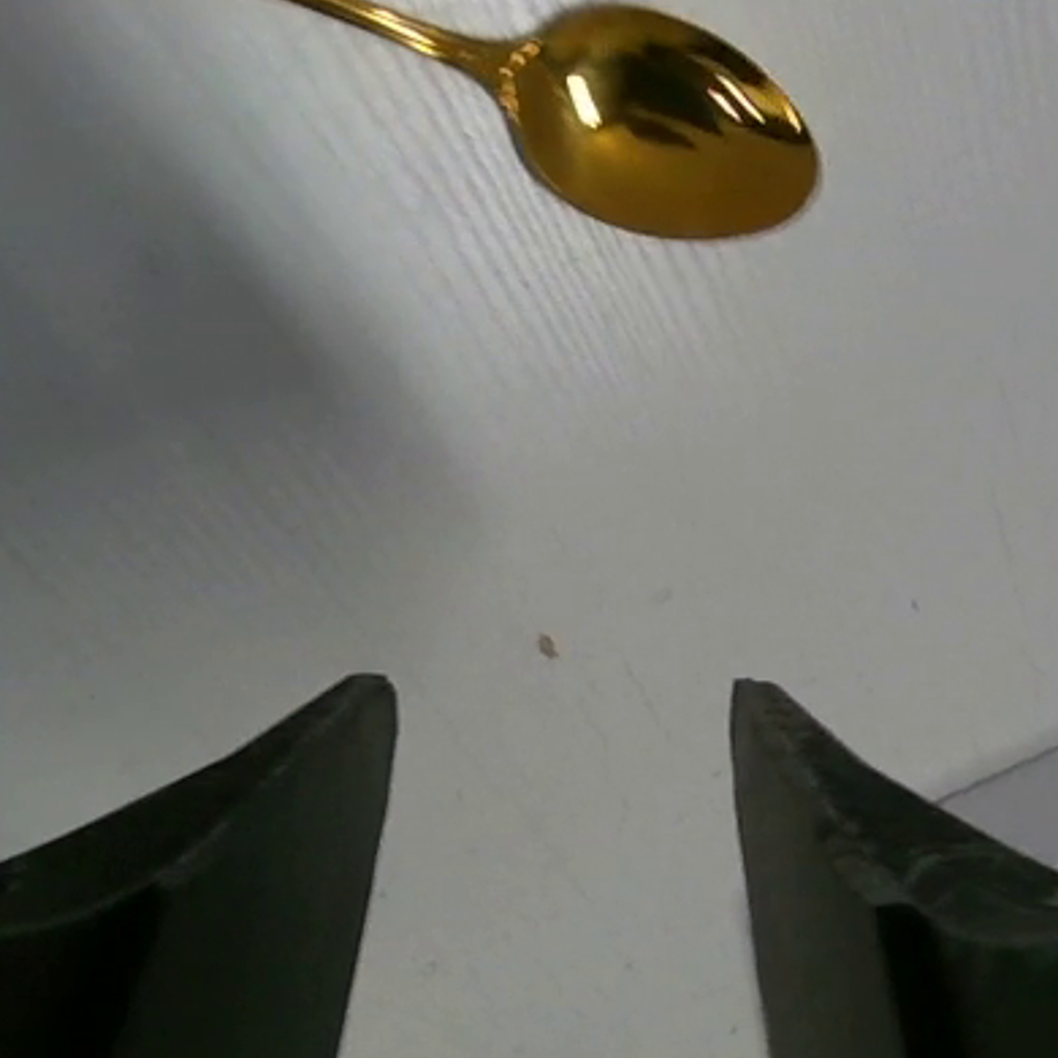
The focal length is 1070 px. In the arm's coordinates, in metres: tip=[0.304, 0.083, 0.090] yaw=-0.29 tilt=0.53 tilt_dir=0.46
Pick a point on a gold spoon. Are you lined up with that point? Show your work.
Gold spoon: at (644, 118)
Going straight down, the gripper lands at: (416, 479)
Error right in the picture ≈ 0.041 m
Error up in the picture ≈ 0.066 m
Picture right, in the arm's axes = (cos(yaw), sin(yaw)) = (cos(-0.29), sin(-0.29)) = (0.958, -0.286)
Picture up, in the arm's axes = (-sin(yaw), cos(yaw)) = (0.286, 0.958)
Move = error right × picture right + error up × picture up = 0.041 × (0.958, -0.286) + 0.066 × (0.286, 0.958) = (0.058, 0.052) m
Goal = tip + move = (0.304, 0.083) + (0.058, 0.052) = (0.362, 0.135) m
Distance to move = √(0.058² + 0.052²) = 0.078 m
Lined up (within 0.02 m)? 0.078 ≥ 0.02, so no
